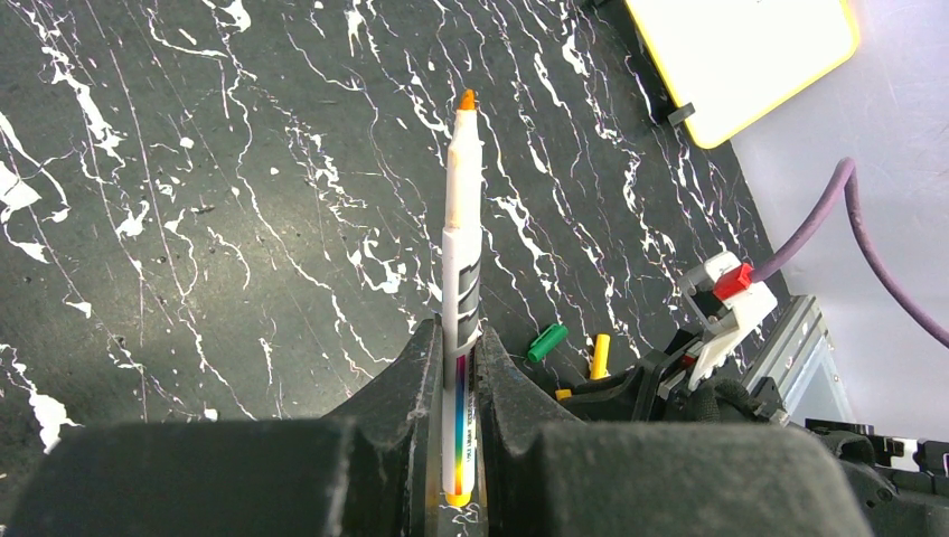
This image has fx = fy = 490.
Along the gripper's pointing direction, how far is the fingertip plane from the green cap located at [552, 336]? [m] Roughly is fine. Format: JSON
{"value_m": 0.13}
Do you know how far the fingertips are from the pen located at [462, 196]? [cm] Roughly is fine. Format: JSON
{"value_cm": 5}
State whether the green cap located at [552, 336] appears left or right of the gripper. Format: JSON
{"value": "right"}
